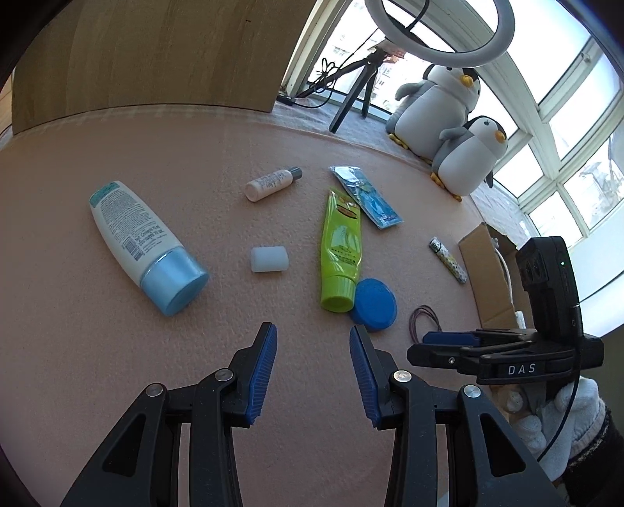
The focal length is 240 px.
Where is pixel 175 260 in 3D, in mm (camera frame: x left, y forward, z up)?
(91, 140, 4)

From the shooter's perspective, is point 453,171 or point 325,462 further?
point 453,171

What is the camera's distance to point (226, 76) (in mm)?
260

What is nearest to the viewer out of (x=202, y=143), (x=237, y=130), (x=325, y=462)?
(x=325, y=462)

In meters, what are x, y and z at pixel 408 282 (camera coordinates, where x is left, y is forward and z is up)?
(-0.110, 0.261, -0.018)

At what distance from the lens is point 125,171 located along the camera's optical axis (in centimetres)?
18.2

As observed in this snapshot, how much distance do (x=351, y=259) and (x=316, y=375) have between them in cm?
10.6

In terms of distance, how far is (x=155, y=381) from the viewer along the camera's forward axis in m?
0.121

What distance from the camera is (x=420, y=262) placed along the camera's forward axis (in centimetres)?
28.9

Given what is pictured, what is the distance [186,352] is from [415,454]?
0.492 ft

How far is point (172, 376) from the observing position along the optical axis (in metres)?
0.128

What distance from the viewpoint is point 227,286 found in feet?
0.581

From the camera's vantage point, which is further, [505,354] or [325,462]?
[325,462]

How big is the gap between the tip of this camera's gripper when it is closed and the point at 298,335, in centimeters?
5.5

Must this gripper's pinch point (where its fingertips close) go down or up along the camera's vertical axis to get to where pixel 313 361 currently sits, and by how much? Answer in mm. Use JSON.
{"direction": "down", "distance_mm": 38}

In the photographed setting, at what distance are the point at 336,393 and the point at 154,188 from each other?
0.247 meters

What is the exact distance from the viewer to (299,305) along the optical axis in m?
0.194

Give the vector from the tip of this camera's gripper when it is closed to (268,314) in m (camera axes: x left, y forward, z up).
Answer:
(0.034, 0.049, -0.002)

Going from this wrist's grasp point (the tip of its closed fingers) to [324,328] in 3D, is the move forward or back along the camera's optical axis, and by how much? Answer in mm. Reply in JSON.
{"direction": "forward", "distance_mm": 62}

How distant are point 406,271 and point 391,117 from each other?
427mm

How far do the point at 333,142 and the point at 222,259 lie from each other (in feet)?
0.921

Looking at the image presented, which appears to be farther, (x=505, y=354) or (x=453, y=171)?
(x=453, y=171)

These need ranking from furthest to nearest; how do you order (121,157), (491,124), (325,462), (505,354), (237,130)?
(491,124) → (237,130) → (121,157) → (325,462) → (505,354)

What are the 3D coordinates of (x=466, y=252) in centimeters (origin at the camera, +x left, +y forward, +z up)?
(-25.7, 34.3, 2.3)

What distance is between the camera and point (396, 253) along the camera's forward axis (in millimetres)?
277

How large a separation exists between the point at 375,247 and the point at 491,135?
0.386 metres

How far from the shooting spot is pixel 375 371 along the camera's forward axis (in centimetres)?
8.1
